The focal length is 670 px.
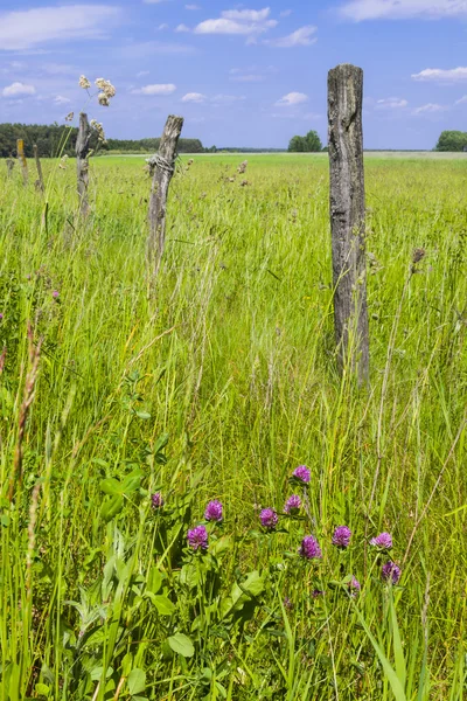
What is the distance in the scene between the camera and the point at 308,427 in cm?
245

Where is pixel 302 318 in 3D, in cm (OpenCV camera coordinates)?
(42, -20, 406)

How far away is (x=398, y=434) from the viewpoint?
2482 mm

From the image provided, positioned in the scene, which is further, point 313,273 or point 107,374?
point 313,273

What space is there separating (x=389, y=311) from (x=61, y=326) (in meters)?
2.34

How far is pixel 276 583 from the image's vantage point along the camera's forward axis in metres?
1.50

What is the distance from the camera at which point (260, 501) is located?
2.19m

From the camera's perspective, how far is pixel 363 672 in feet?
4.53

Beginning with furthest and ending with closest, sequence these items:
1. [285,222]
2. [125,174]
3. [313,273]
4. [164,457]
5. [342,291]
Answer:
[125,174], [285,222], [313,273], [342,291], [164,457]

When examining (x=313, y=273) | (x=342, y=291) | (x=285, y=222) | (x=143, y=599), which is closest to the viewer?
(x=143, y=599)

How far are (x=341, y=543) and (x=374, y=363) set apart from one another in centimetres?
217

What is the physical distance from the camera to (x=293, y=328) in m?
3.87

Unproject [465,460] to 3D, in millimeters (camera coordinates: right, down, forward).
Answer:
(808, 385, 2328)

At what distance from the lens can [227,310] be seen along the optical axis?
435cm

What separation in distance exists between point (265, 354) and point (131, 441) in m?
1.04

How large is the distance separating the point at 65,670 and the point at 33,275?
201 cm

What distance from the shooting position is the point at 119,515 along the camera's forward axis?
163 centimetres

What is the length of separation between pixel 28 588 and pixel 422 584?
111 centimetres

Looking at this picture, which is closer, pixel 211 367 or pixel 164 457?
pixel 164 457

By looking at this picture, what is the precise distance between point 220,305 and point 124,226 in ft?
13.2

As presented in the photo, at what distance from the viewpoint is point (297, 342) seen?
369 cm

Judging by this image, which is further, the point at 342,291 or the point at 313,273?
the point at 313,273

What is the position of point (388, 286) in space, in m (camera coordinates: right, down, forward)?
(1.13, -0.46, 4.88)
